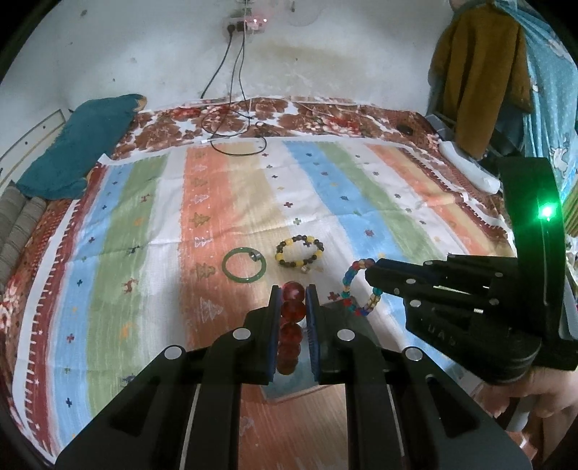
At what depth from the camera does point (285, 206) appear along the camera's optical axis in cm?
47.1

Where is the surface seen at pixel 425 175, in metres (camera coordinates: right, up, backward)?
(0.510, 0.243, -0.722)

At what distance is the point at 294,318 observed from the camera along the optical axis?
126 millimetres

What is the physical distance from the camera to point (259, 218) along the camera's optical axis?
0.44 metres

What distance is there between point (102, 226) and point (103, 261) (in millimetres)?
114

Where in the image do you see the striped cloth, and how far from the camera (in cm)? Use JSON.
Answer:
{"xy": [361, 202], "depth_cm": 51.9}

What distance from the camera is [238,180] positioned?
20.53 inches

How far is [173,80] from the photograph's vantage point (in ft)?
2.27

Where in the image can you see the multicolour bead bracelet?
(355, 289)

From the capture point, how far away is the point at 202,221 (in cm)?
41.2

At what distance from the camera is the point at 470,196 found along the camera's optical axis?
0.68m

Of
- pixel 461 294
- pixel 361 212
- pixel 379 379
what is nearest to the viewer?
pixel 379 379

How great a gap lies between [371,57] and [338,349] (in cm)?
128.6

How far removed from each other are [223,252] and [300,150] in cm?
45.8

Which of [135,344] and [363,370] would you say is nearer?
[363,370]

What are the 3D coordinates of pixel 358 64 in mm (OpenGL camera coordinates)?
(334, 887, -842)

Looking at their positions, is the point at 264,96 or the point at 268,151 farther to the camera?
the point at 264,96

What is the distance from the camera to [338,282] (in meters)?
0.36

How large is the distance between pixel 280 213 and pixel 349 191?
0.658 ft
